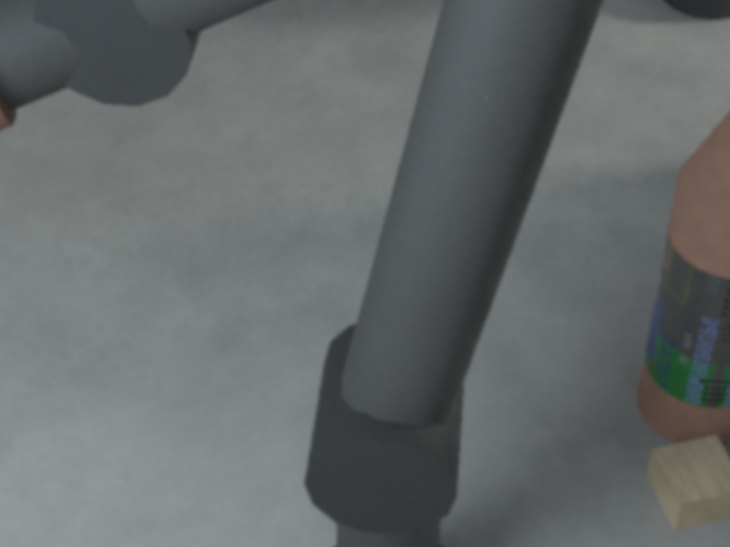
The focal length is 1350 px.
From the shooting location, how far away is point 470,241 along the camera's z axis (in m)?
0.524

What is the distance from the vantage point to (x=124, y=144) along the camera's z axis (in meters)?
1.094

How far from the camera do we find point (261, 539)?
815 millimetres

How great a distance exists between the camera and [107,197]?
3.432 ft

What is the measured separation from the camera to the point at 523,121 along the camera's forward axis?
483 mm

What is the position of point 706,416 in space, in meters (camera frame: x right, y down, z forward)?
(0.212, 0.089, 0.838)

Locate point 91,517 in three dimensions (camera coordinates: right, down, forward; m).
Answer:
(-0.166, 0.149, 0.829)

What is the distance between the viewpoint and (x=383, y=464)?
0.606m

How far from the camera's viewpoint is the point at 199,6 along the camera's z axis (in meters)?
0.561

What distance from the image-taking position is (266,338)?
93.5cm

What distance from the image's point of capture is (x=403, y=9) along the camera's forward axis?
123.2 cm
